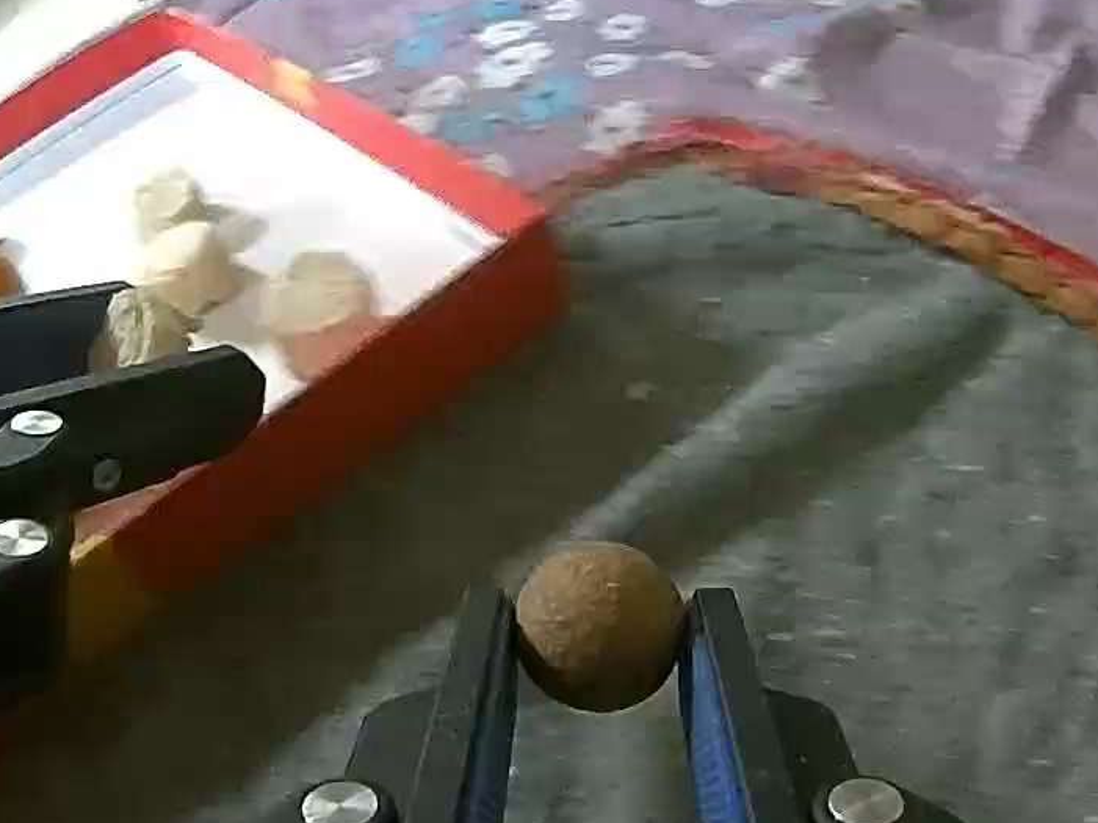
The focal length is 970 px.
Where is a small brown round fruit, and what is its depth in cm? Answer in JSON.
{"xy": [599, 623], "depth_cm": 10.8}
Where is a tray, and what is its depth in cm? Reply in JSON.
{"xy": [415, 345], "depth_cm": 21.1}
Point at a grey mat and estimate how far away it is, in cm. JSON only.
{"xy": [1042, 518], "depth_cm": 18.7}
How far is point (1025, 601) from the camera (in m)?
0.18
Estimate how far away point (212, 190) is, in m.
0.30
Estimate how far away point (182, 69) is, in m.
0.37
